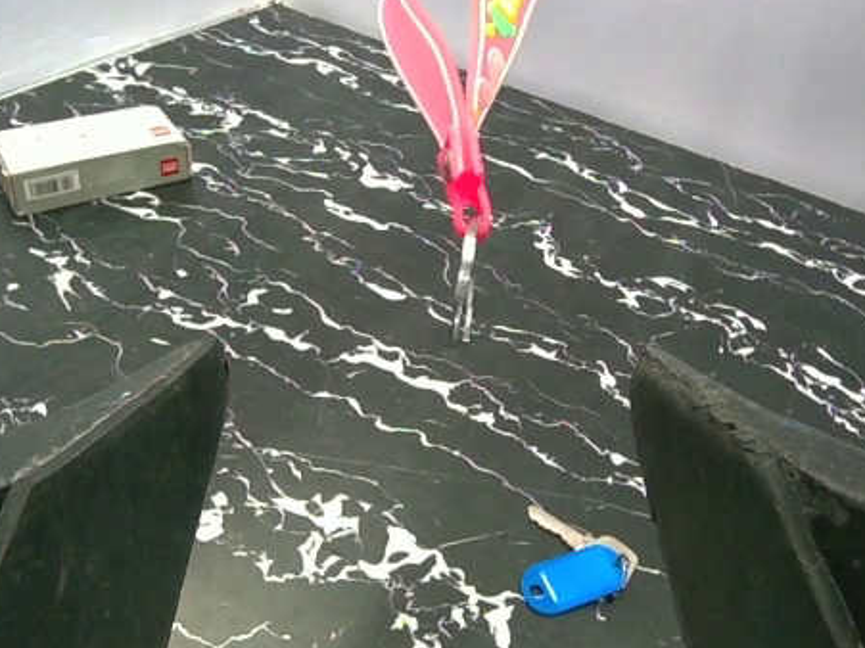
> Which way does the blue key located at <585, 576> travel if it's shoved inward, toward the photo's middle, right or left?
left
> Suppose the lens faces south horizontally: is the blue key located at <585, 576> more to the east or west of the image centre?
west
